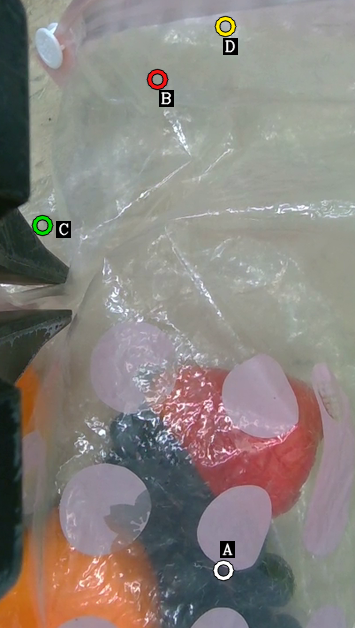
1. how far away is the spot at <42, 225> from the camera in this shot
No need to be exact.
8 inches
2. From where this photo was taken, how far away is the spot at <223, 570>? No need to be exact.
5 inches
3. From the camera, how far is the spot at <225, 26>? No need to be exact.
8 inches
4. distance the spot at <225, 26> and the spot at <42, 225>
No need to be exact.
6 inches
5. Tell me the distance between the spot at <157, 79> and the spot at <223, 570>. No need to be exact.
9 inches
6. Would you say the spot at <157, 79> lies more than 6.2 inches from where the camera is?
yes
